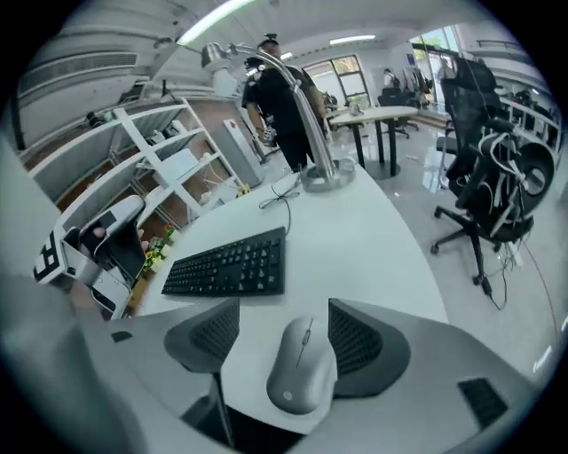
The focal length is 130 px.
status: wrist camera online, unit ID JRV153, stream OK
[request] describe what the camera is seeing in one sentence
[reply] A fisheye view of an office or lab, with a gripper around a computer mouse on a desk that also holds a keyboard and a lamp, and a person standing behind it.
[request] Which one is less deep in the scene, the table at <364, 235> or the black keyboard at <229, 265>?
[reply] The table.
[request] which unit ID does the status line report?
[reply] The unit ID is JRV153.
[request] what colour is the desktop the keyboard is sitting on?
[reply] The desktop is white.
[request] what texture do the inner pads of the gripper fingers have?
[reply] a fine grid of small bumps
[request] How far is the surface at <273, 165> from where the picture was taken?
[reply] 366.9 cm.
